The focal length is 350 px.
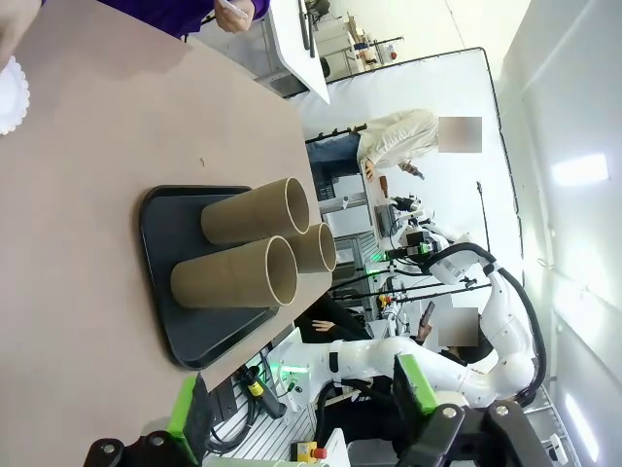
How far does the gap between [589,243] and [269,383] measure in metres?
2.957

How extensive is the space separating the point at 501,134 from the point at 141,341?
356.1 cm

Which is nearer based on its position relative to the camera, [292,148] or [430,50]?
[292,148]

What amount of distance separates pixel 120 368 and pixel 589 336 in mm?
3591

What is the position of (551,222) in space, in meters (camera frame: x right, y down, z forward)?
(2.633, -0.160, 3.178)

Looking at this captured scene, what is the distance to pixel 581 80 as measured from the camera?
1.881 metres

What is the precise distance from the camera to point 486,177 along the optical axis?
10.073 ft

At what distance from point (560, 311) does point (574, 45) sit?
2.663 meters

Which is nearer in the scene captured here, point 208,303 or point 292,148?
point 208,303

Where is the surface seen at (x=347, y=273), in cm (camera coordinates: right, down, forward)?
(29.2, 27.5, 261.7)

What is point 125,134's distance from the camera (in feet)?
1.313

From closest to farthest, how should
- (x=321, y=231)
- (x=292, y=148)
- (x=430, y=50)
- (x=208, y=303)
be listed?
(x=208, y=303)
(x=321, y=231)
(x=292, y=148)
(x=430, y=50)

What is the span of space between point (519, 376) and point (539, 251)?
10.557 ft

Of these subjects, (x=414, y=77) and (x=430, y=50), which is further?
(x=430, y=50)

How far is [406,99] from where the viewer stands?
3104 mm

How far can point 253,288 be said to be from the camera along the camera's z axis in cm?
39.8

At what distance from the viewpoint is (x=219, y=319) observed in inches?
21.20

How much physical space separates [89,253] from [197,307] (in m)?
0.174

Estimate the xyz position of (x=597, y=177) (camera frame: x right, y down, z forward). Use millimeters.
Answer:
(2237, -461, 2039)

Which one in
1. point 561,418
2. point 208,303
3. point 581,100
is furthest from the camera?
point 561,418

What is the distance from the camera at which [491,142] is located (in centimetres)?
300.9

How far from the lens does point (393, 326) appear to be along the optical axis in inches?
105.71

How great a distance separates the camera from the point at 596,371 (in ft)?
7.451
